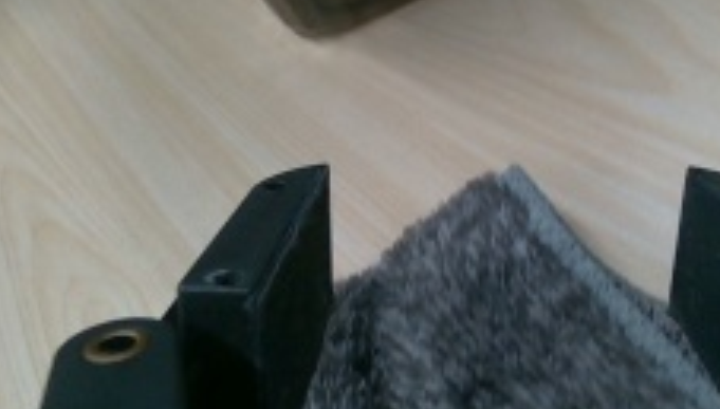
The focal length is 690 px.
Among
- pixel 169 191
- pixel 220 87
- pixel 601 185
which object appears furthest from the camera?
pixel 220 87

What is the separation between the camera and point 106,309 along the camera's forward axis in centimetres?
22.5

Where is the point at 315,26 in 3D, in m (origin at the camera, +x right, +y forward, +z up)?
(-0.016, 0.259, 0.067)

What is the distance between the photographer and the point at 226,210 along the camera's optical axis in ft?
0.76

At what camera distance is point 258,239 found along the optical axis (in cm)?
8.0

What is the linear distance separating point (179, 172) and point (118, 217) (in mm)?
25

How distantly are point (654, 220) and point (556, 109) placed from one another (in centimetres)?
4.9

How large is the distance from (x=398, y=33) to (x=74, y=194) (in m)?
0.13

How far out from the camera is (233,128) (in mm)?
254

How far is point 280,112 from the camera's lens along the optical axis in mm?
249

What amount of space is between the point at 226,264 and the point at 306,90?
18.4cm

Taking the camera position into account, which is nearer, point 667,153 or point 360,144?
point 667,153

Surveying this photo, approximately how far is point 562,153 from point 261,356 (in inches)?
5.67

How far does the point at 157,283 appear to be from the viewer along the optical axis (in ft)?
0.73

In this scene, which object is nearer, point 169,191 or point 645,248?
point 645,248

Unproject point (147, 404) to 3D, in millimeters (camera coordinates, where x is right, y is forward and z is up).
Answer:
(-17, 59, -16)

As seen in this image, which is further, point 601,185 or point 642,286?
point 601,185

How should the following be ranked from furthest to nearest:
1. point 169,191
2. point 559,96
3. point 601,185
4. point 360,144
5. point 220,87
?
point 220,87
point 169,191
point 360,144
point 559,96
point 601,185

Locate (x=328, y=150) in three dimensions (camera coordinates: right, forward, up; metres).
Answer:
(-0.010, 0.229, 0.018)

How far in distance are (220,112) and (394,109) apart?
0.07m

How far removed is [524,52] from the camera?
0.22 metres

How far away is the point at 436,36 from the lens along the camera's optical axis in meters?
0.24

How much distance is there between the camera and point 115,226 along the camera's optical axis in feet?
0.81
